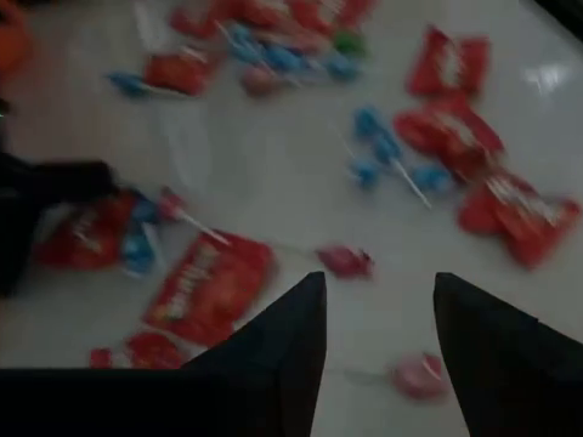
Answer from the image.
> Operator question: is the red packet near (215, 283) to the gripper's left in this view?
Yes.
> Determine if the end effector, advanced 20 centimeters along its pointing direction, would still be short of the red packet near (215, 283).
No.
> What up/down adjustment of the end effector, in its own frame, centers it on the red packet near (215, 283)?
Down: 8.5 centimeters.
